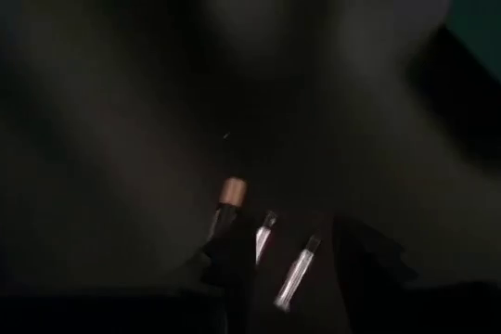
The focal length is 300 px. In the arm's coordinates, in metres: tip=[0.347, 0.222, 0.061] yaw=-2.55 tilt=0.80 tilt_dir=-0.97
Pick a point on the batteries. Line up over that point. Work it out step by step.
Batteries: pixel (296, 276)
Spot straight below the gripper: (281, 255)
Gap right in the image ≈ 0.009 m
Gap up in the image ≈ -0.012 m
Image right, in the arm's axes = (cos(yaw), sin(yaw)) = (cos(-2.55), sin(-2.55)) = (-0.830, -0.558)
Image up, in the arm's axes = (-sin(yaw), cos(yaw)) = (0.558, -0.830)
Move = gap right × image right + gap up × image up = 0.009 × (-0.830, -0.558) + (-0.012) × (0.558, -0.830) = (-0.014, 0.005) m
New position = tip + move = (0.347, 0.222) + (-0.014, 0.005) = (0.333, 0.227) m
Length of the move = √((-0.014)² + 0.005²) = 0.015 m
Lined up before moving (within 0.02 m)? 0.015 < 0.02, so yes
